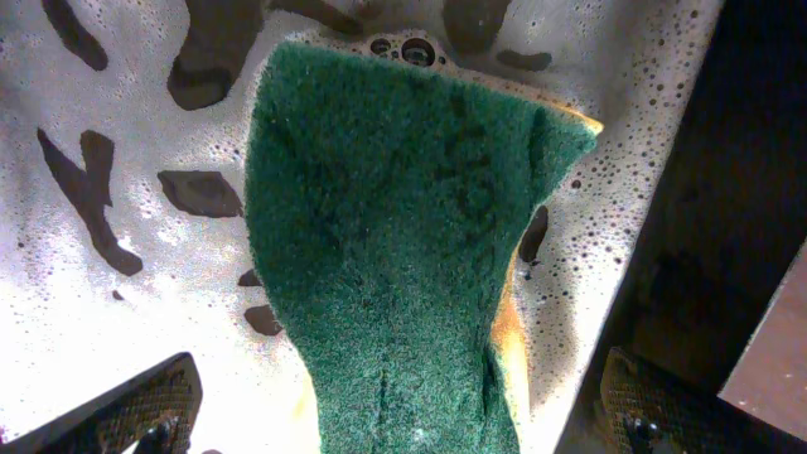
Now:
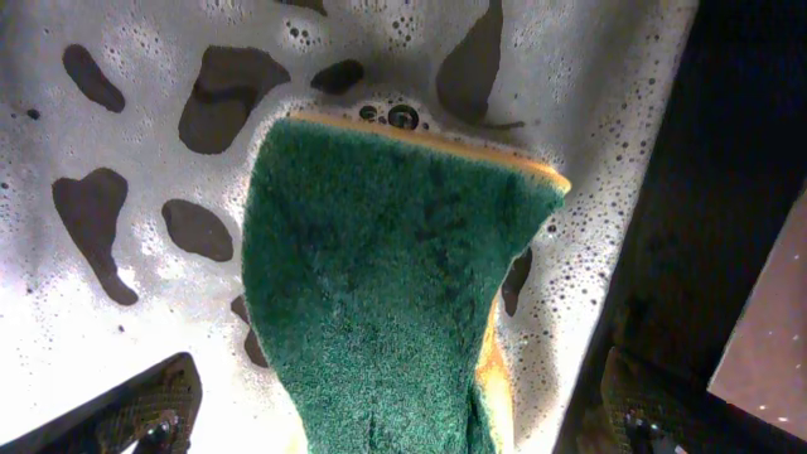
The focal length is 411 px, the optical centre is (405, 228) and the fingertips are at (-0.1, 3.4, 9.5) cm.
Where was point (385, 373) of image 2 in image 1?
[397, 329]
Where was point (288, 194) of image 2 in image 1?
[293, 128]
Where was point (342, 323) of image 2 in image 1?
[352, 275]
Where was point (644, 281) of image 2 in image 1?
[676, 236]
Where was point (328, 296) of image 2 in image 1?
[338, 245]
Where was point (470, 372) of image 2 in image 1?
[487, 330]
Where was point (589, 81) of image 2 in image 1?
[622, 14]
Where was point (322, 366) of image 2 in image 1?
[331, 320]
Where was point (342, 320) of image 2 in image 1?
[352, 272]
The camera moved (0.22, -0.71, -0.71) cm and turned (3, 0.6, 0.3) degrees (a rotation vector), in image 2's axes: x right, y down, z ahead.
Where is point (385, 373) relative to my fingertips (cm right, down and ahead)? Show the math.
Same point in image 1: (397, 329)
Lens distortion: small
Without the rotation = (397, 329) rotated by (-3, -0.6, -0.3) degrees = (393, 352)
Disparity in y = 352 − 373 = -21 px
Pixels from centre = 352 − 228 = 124 px
Depth = (focal length × move down − pixels from centre × move ahead) / disparity = (411 × (-0.71) − 124 × (-0.71)) / (-21) = (-291.81 − (-88.04)) / (-21) = -203.77 / (-21) = 9.7 cm
Right of the camera = (x − centre x) × depth / focal length = (385 − 405) × 9.7 / 411 = -0.5 cm
Down from the camera = (y − centre y) × depth / focal length = (373 − 228) × 9.7 / 411 = 3.4 cm
Offset = (right, down, depth) − fingertips = (-0.5, 3.4, 9.7) − (-0.1, 3.4, 9.5) = (-0.4, 0.0, 0.2) cm
Would the fingertips close on that exact spot? yes
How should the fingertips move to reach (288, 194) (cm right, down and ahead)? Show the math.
Same point in image 1: (293, 128)
Lens distortion: small
Without the rotation = (293, 128) rotated by (-3, -0.6, -0.3) degrees = (289, 151)
Disparity in y = 151 − 194 = -43 px
Pixels from centre = 151 − 228 = -77 px
Depth = (focal length × move down − pixels from centre × move ahead) / disparity = (411 × (-0.71) − (-77) × (-0.71)) / (-43) = (-291.81 − 54.67) / (-43) = -346.48 / (-43) = 8.1 cm
Right of the camera = (x − centre x) × depth / focal length = (288 − 405) × 8.1 / 411 = -2.3 cm
Down from the camera = (y − centre y) × depth / focal length = (194 − 228) × 8.1 / 411 = -0.7 cm
Offset = (right, down, depth) − fingertips = (-2.3, -0.7, 8.1) − (-0.1, 3.4, 9.5) = (-2.2, -4.1, -1.4) cm
Would the fingertips close on that exact spot? no
